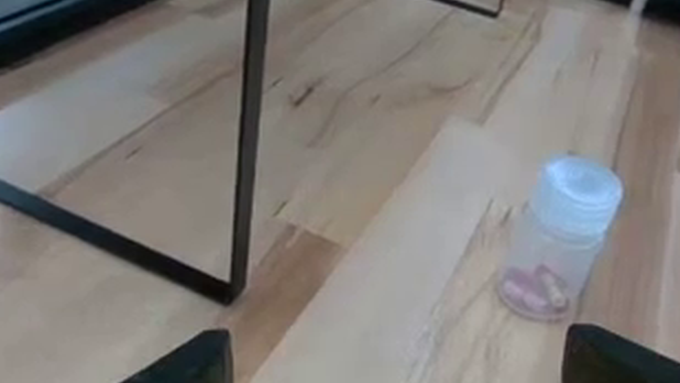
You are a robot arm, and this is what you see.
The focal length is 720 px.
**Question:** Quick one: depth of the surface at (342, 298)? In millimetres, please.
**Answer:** Depth: 288 millimeters.

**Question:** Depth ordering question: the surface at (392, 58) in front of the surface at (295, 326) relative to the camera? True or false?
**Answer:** False

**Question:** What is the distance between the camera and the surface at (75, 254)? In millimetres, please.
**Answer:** The depth is 284 millimeters.

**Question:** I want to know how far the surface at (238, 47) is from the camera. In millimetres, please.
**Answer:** The surface at (238, 47) sits about 470 millimeters away.

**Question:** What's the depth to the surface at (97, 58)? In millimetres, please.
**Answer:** The depth is 428 millimeters.

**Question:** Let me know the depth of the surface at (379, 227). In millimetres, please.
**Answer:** It's 330 millimeters away.

